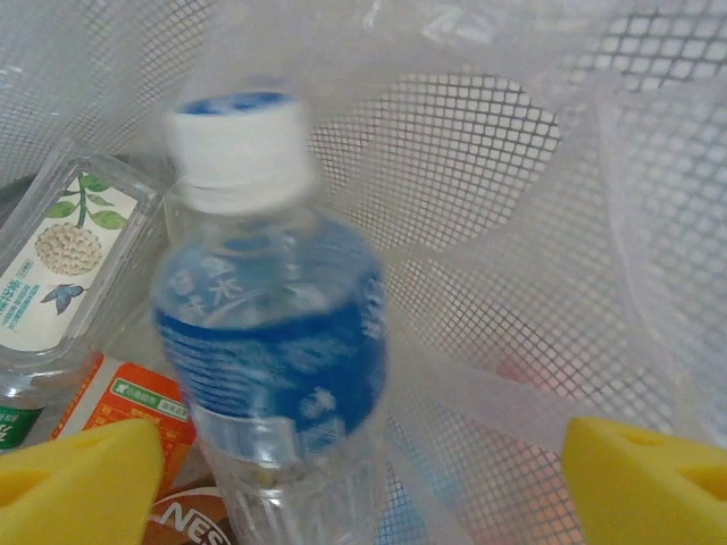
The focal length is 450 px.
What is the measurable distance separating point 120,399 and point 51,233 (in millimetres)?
81

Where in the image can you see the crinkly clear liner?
[636, 170]

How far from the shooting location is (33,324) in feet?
0.623

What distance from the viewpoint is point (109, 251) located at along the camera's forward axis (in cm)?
20.8

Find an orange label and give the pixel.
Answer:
[119, 397]

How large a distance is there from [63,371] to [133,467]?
0.148 metres

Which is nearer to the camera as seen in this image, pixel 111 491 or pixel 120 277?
pixel 111 491

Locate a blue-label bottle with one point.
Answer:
(274, 342)

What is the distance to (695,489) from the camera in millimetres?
62

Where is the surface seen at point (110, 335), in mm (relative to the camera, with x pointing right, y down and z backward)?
(-118, 29, -212)

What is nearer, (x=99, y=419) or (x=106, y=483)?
(x=106, y=483)

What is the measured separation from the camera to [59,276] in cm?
19.7

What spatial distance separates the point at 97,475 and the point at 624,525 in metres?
0.088

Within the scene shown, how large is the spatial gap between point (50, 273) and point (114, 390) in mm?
59

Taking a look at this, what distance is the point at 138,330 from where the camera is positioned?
0.732 ft

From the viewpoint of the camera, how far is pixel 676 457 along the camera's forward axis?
71mm

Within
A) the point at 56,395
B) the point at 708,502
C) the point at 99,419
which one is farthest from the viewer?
the point at 56,395

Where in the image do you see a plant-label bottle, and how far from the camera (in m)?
[68,243], 0.200 m

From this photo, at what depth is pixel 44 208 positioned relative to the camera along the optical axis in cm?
20.0

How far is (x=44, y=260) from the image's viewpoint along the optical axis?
0.641 feet

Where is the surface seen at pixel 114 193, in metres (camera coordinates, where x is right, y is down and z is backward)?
(-0.117, -0.039, -0.214)
